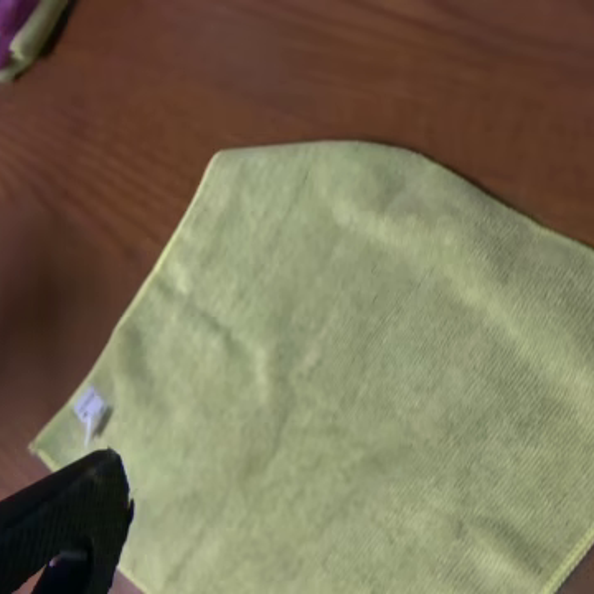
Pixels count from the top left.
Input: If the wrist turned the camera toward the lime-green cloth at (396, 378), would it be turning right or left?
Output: Right.
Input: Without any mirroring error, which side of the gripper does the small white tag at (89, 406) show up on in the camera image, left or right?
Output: Left.
